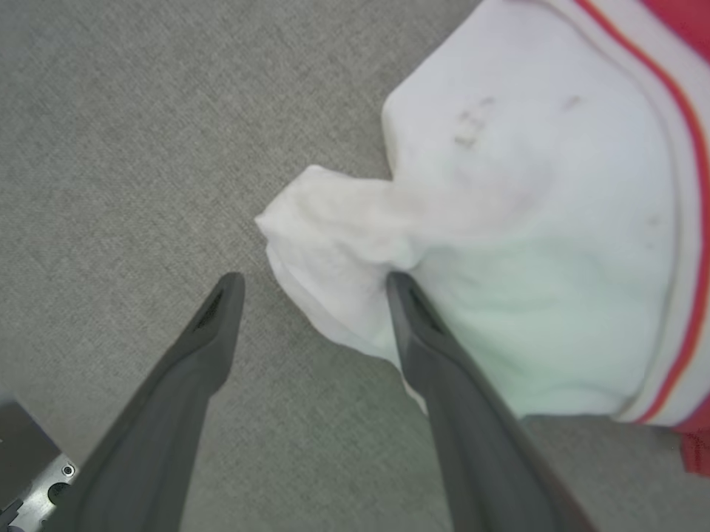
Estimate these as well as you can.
Compute the depth of the white sleeve at 527,222 in camera coordinates. (in millimetres)
Answer:
86 millimetres
Please report the distance between the lens and the spot at pixel 293,106. (in millimetres)
Answer:
116 millimetres
Which is at a greater distance from the camera, the spot at pixel 497,418 or the spot at pixel 325,278?
Answer:
The spot at pixel 325,278
Depth reading at the spot at pixel 292,202 (millimetres)?
Answer:
107 millimetres
How far is the spot at pixel 342,342 from where the picture was taken (millimetres)?
Answer:
114 millimetres
camera to the spot at pixel 393,233 distance pls
(in millimetres)
Answer:
95 millimetres
Tell me how far into the scene the spot at pixel 377,304 sits, measured from the camera. (in millimetres)
Answer:
106 millimetres
